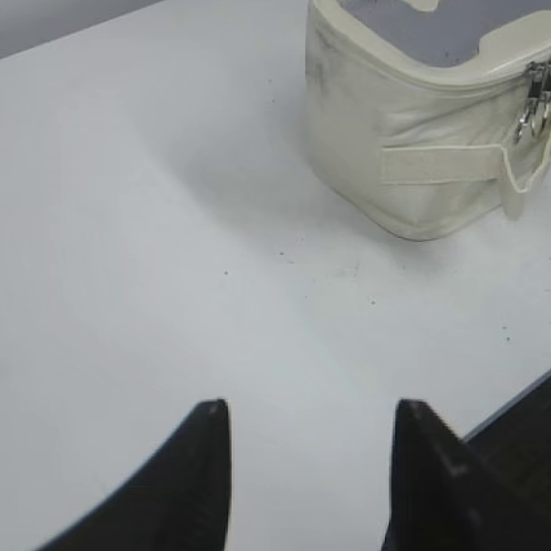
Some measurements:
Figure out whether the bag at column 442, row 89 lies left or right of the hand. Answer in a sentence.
With respect to the fingers, the bag is located on the right.

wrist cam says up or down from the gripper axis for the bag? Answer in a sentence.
In image space, the end effector points at the bag after moving up.

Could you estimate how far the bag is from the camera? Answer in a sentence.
Measured from the camera, the bag is 0.375m away.

